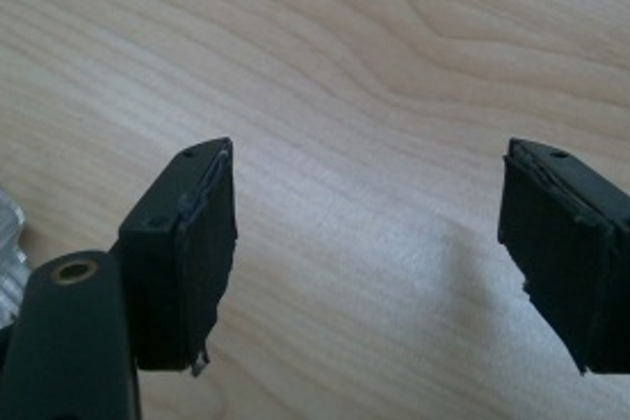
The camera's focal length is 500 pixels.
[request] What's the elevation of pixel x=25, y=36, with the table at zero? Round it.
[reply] ~0 cm
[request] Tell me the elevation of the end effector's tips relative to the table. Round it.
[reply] ~2 cm
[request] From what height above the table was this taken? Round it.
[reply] ~13 cm
